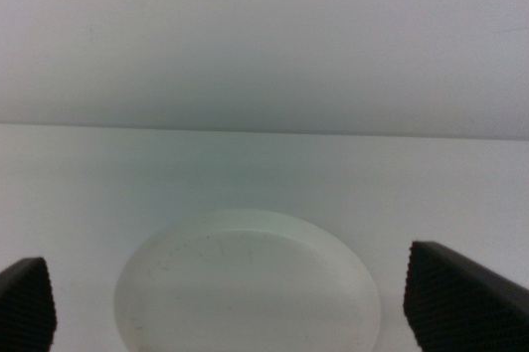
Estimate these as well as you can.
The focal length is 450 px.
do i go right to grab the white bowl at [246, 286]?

Yes

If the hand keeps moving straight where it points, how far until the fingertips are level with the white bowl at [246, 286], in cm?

19.3

